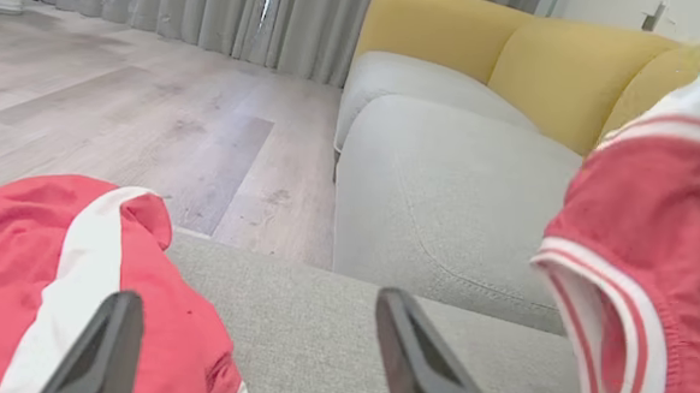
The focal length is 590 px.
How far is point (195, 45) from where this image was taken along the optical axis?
3.585 metres

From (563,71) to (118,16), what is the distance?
2670 mm

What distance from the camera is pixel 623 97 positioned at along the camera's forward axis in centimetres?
164.1

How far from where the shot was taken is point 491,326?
435mm

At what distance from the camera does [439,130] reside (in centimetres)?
120.6

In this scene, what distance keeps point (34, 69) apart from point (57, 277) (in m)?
2.151

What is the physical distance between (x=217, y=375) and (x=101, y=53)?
8.946ft

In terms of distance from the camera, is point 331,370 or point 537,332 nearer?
point 331,370

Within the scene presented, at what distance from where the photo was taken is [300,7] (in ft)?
11.681

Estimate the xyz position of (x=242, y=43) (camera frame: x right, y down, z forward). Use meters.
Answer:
(-0.655, -0.921, 3.618)

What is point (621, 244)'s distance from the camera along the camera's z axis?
1.045 ft

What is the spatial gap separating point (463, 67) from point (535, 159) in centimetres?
168.7

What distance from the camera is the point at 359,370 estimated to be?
1.033 feet

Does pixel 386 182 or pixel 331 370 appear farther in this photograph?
pixel 386 182

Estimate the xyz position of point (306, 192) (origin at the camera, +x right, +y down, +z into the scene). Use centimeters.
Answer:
(-13.0, -0.9, 173.6)

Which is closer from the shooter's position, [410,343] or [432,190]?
[410,343]

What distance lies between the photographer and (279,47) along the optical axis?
3.634m
